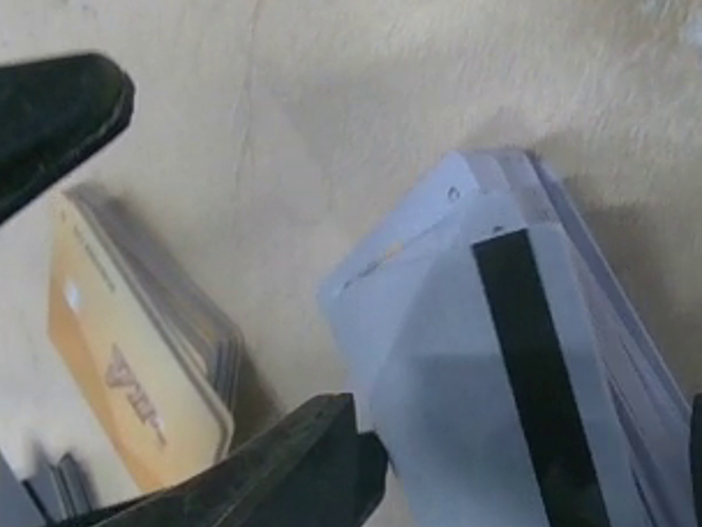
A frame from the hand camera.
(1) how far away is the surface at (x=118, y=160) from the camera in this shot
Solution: Roughly 29.0 cm.
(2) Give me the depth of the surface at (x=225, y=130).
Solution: Roughly 24.2 cm.
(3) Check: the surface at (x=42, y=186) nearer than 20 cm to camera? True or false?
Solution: True.
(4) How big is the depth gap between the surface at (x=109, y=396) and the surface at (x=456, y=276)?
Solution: Roughly 14.0 cm.
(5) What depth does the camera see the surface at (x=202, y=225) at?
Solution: Roughly 26.1 cm.
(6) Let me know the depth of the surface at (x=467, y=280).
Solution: Roughly 15.4 cm.
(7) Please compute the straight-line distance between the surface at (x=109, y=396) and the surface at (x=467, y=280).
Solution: Roughly 16.8 cm.
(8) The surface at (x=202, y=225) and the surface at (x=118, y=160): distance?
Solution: Roughly 4.4 cm.
